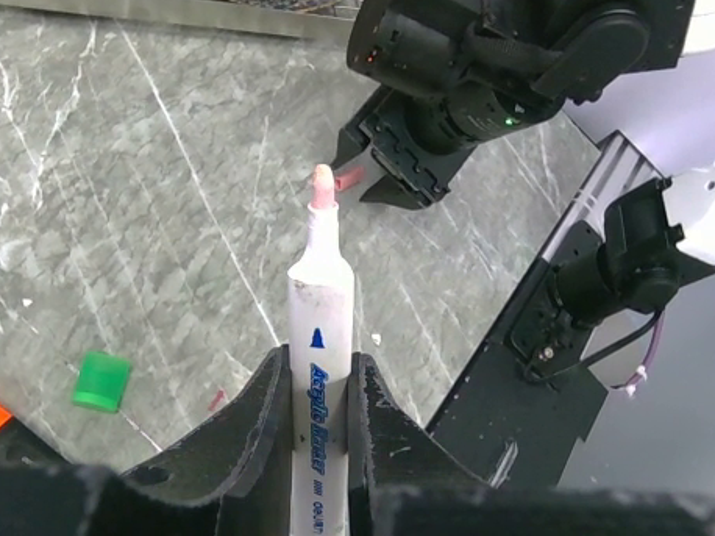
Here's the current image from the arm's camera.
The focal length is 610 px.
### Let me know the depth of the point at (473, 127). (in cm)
37.7

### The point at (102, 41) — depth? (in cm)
47.3

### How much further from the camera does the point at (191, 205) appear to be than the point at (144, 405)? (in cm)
7.6

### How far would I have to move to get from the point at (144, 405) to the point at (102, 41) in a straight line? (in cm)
28.5

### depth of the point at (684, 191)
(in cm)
46.0

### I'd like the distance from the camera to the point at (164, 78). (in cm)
48.5

